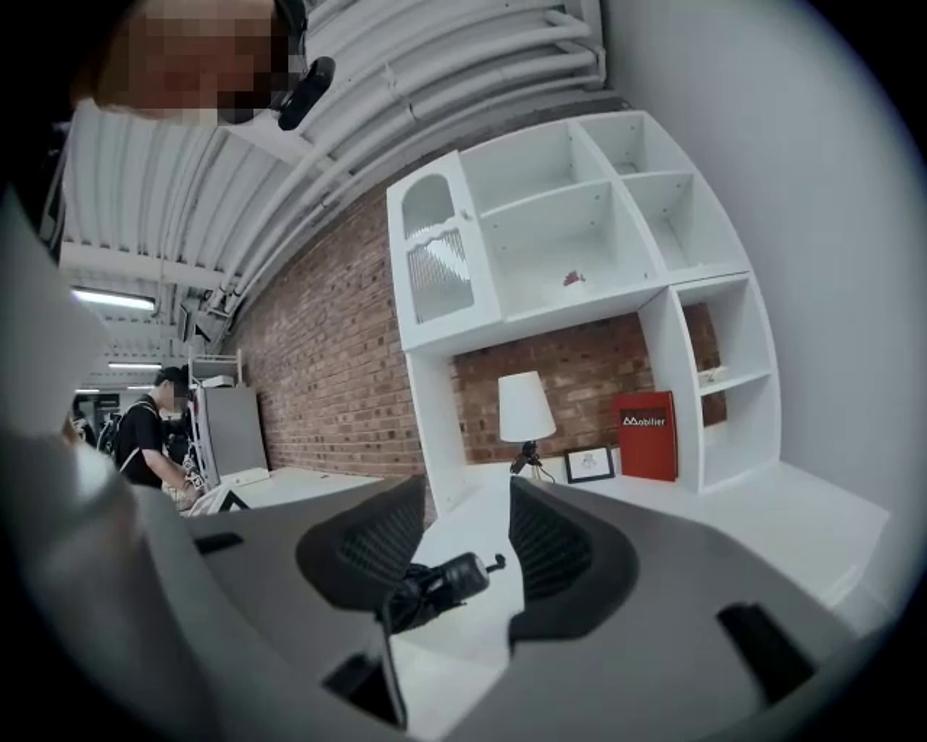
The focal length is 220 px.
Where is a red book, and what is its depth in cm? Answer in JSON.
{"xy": [645, 416], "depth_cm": 51.6}
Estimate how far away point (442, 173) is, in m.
0.59
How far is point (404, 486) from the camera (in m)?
0.09
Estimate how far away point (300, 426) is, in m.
1.40
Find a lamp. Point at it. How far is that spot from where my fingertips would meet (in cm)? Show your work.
Where the fingertips would meet: pixel (454, 472), depth ≈ 10.7 cm
Lamp: pixel (526, 420), depth ≈ 54.8 cm
Forward = object depth − fingertip depth = 54.8 − 10.7 = 44.1 cm
Right of the fingertips ≈ 15.8 cm
Down from the fingertips ≈ 8.1 cm
Straight-line distance = √(forward² + right² + down²) = √(44.1² + 15.8² + 8.1²) = 47.5 cm
